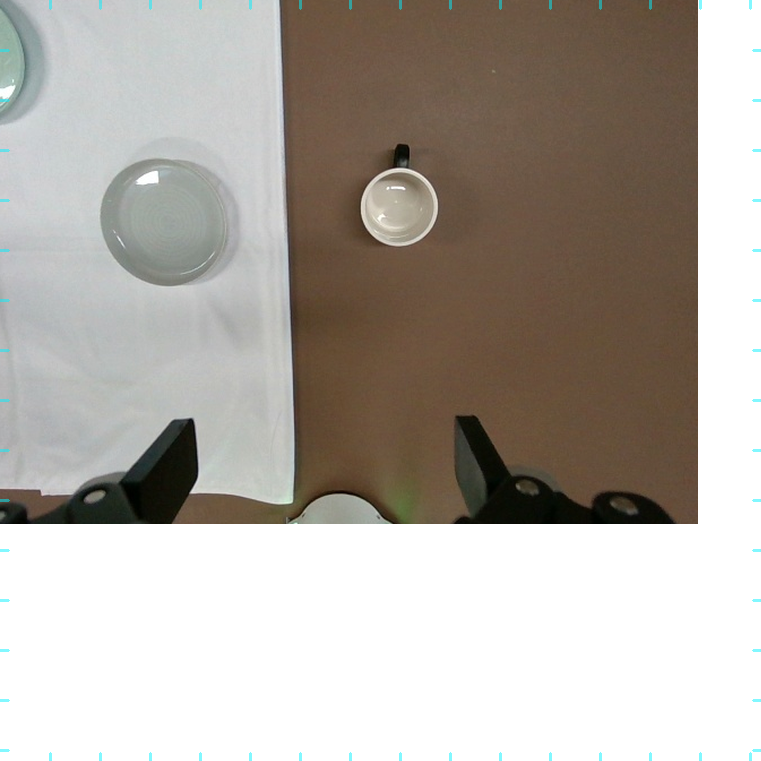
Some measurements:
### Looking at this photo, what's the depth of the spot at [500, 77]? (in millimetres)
Approximately 585mm.

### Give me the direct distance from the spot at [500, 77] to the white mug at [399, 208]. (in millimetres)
My estimate is 220mm.

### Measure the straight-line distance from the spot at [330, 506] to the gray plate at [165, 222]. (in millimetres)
About 514mm, straight-line.

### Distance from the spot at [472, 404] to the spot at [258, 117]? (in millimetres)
Roughly 535mm.

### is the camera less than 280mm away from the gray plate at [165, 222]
no

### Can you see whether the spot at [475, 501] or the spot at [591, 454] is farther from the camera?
The spot at [591, 454] is farther.

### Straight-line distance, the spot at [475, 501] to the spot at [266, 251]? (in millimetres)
It comes to 557mm.

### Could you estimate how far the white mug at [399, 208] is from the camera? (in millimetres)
The depth is 621mm.

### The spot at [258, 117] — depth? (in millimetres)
The spot at [258, 117] sits about 614mm away.

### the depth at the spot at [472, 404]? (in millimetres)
That's 677mm.

